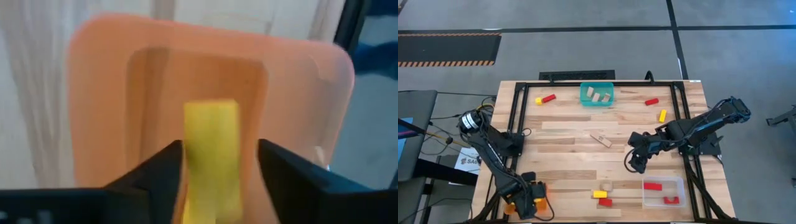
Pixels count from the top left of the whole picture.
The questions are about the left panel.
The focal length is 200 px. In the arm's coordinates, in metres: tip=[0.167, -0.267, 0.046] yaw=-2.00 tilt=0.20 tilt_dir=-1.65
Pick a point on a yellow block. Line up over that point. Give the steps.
Yellow block: pixel (211, 155)
Spot straight below the gripper: (219, 149)
Offset right in the picture ≈ -0.007 m
Offset up in the picture ≈ 0.003 m
Picture right, in the arm's axes = (cos(yaw), sin(yaw)) = (cos(-2.00), sin(-2.00)) = (-0.416, -0.909)
Picture up, in the arm's axes = (-sin(yaw), cos(yaw)) = (0.909, -0.416)
Move = offset right * picture right + offset up * picture up = -0.007 * (-0.416, -0.909) + 0.003 * (0.909, -0.416) = (0.006, 0.005) m
Goal = tip + move = (0.167, -0.267) + (0.006, 0.005) = (0.173, -0.262) m
Distance to move = sqrt(0.006^2 + 0.005^2) = 0.008 m
Already lined up (within 0.02 m)? 0.008 < 0.02, so yes
